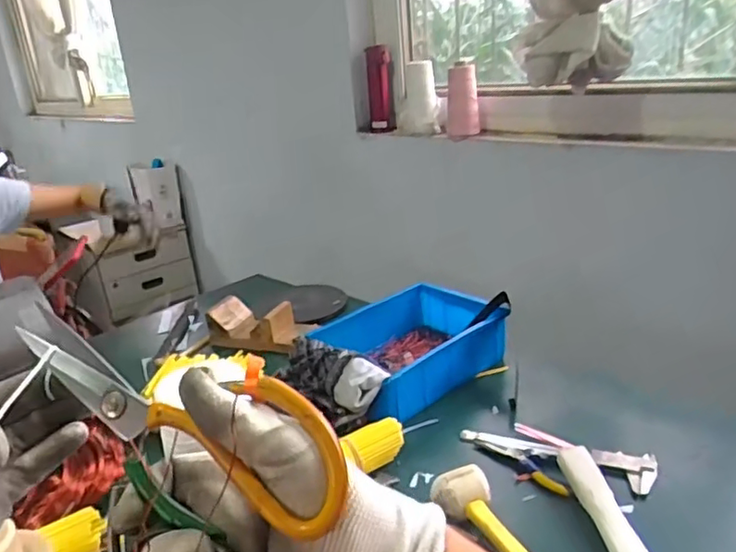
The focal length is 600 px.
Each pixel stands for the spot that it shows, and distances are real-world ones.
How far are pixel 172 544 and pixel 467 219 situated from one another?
163.3 cm

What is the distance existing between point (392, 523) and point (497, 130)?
1.378m

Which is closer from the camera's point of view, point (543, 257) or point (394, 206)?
point (543, 257)

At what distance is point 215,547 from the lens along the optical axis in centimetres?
26.5

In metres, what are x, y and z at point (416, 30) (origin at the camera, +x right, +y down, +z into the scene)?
(0.140, -0.714, 1.733)

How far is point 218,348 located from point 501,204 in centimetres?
94.3

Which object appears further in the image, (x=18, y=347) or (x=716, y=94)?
(x=716, y=94)

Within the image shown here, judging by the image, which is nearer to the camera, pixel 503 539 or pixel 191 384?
pixel 191 384

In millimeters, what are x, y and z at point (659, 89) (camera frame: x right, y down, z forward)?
(561, -359, 1148)

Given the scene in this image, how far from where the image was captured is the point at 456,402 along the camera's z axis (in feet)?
2.936

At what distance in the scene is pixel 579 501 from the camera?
2.133 feet

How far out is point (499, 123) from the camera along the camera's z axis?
150.9 centimetres

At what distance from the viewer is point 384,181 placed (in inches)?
81.13

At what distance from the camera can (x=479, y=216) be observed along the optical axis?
5.840 feet

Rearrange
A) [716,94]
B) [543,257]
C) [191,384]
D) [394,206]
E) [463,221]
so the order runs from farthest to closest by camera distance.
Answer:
[394,206] > [463,221] > [543,257] > [716,94] > [191,384]

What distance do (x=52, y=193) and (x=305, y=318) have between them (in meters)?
0.675

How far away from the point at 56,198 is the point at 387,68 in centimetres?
92.8

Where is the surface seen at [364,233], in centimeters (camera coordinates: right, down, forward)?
(-1.4, -15.8, 224.3)

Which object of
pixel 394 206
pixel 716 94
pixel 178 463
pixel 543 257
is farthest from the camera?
pixel 394 206

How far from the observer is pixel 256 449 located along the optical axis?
0.852ft

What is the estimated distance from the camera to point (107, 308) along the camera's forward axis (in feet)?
8.570

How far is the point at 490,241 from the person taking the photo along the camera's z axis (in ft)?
5.900

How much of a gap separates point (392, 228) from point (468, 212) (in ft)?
1.202
